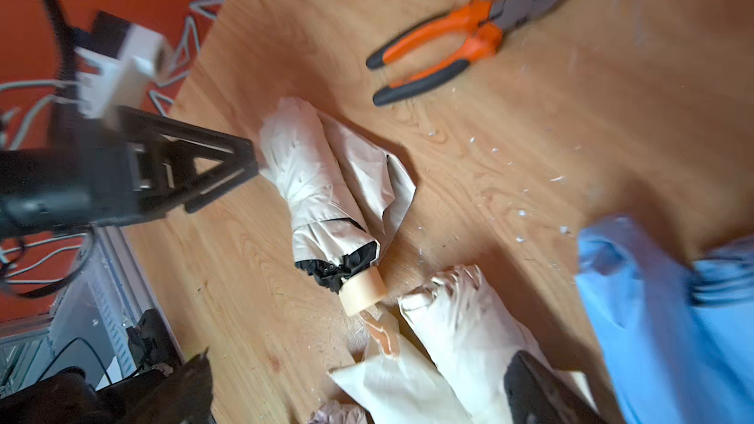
Input: Suppose you drive the end effector forward by 110 millimetres. Would you still come up short of the cream umbrella at column 320, row 194?
A. No
B. Yes
Output: B
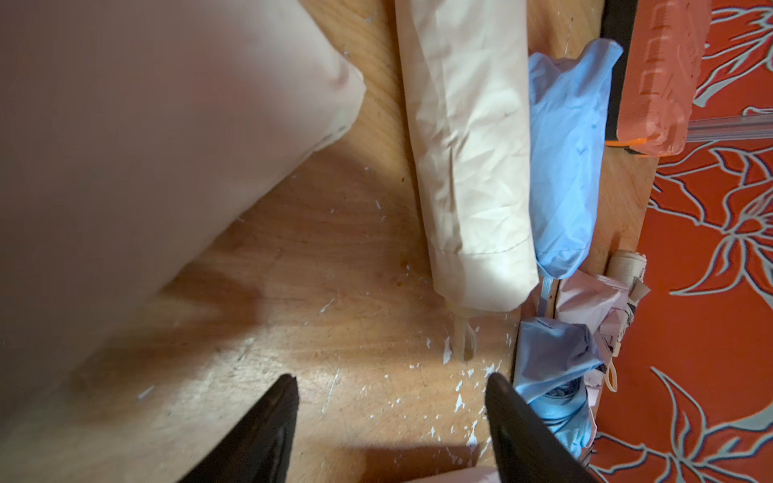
Input: Suppose you drive the end effector forward by 21 millimetres. Would you still come up short of the cream umbrella at column 468, row 146?
A. No
B. Yes
Output: B
